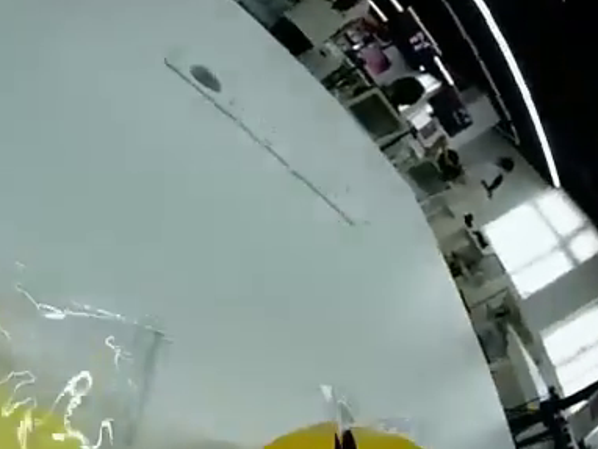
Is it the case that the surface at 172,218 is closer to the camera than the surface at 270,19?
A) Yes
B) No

A)

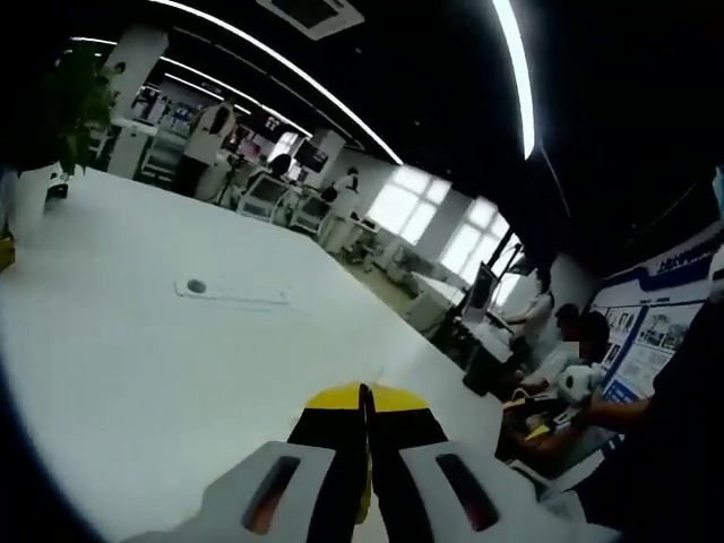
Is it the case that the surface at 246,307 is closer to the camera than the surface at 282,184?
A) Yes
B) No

A)

